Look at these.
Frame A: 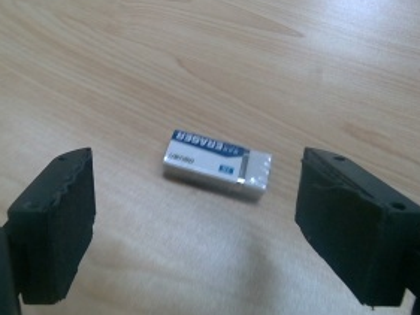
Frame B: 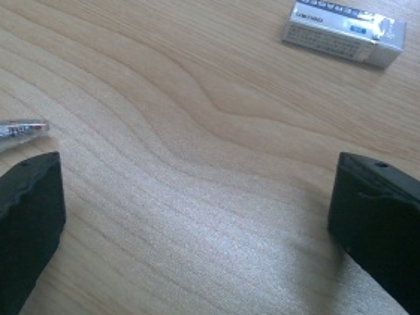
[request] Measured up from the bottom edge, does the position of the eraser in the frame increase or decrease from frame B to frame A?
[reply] decrease
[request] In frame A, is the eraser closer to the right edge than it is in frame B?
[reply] no
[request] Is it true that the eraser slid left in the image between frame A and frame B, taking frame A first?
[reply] no
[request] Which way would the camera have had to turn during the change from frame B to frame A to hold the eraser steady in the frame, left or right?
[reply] left
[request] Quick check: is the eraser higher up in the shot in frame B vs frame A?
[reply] yes
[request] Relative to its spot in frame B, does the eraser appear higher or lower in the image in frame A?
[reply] lower
